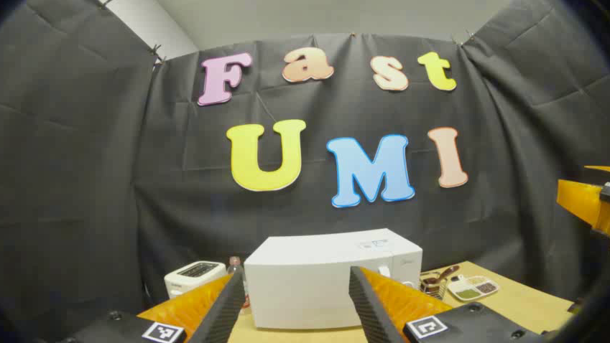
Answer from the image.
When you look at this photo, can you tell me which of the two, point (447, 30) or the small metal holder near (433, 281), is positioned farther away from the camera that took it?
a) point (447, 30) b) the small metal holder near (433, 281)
a) point (447, 30)
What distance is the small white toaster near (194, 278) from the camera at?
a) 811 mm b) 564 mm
b) 564 mm
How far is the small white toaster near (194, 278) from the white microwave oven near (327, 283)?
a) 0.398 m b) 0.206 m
a) 0.398 m
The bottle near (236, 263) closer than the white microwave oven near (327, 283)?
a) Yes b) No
b) No
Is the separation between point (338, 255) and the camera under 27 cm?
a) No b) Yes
a) No
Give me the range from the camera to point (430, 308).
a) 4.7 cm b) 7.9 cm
b) 7.9 cm
